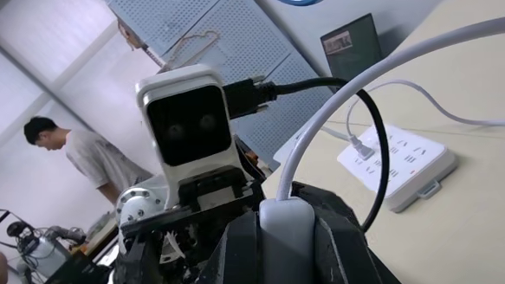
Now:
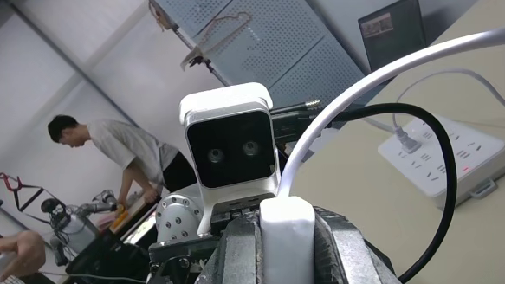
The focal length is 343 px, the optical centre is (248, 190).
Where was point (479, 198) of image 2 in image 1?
[426, 198]
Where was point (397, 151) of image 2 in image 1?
[353, 158]
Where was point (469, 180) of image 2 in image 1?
[415, 182]
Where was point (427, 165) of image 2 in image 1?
[380, 170]
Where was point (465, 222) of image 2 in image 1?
[415, 220]
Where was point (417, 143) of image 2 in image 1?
[371, 150]
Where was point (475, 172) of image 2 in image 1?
[420, 174]
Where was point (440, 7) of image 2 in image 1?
[394, 25]
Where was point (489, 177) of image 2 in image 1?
[434, 179]
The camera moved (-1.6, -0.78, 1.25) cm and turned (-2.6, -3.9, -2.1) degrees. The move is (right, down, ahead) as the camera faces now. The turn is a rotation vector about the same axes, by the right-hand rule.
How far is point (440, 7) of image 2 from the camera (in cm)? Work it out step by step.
Match in image 1: (394, 25)
Lens distortion: small
Without the rotation = (394, 25) rotated by (2.6, 3.9, 2.1) degrees = (433, 6)
Parallax in x = 433 − 440 = -7 px, too small to triangulate
Depth ≈ 94.5 cm
